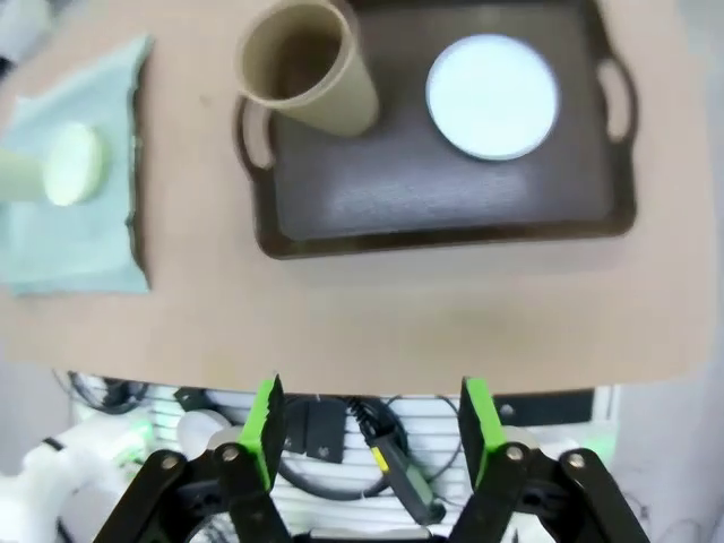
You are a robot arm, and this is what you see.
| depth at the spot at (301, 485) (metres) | 0.636 |
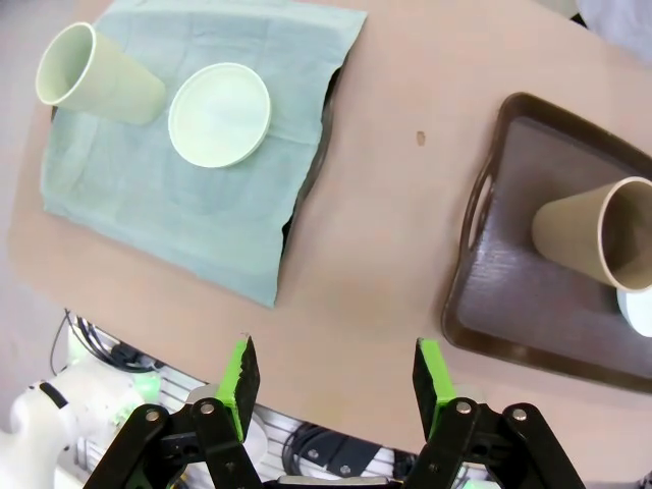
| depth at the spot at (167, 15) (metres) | 0.385 |
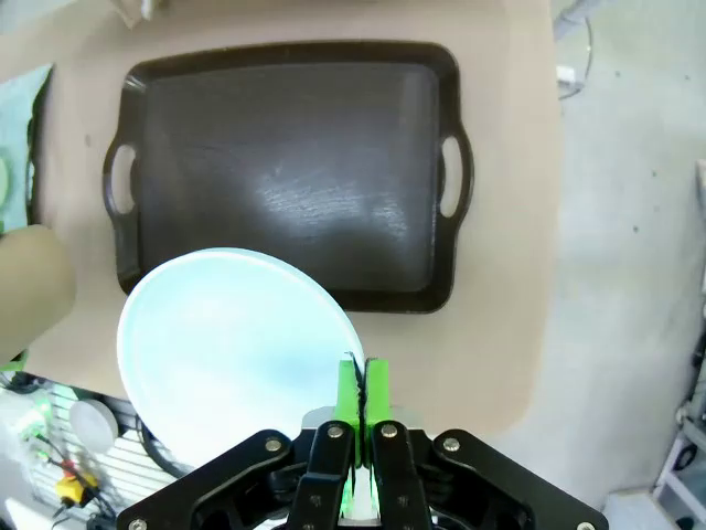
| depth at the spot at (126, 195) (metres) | 0.441 |
